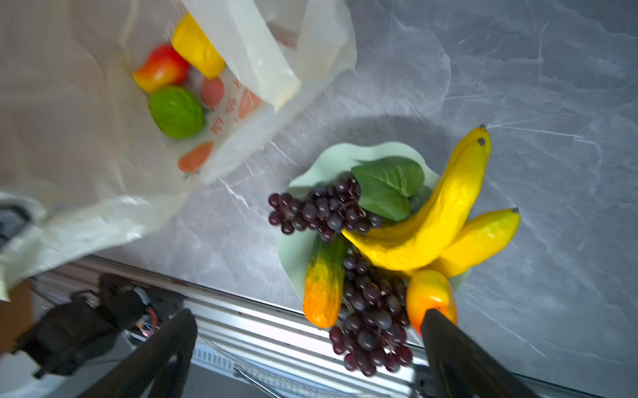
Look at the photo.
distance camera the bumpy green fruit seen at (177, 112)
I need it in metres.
0.324 m
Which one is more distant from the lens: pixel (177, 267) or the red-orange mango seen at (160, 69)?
pixel (177, 267)
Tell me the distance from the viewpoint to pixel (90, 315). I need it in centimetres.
34.9 cm
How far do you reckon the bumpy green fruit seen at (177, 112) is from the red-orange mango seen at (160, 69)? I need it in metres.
0.065 m
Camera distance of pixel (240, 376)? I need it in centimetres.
40.8 cm
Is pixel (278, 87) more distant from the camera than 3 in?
yes
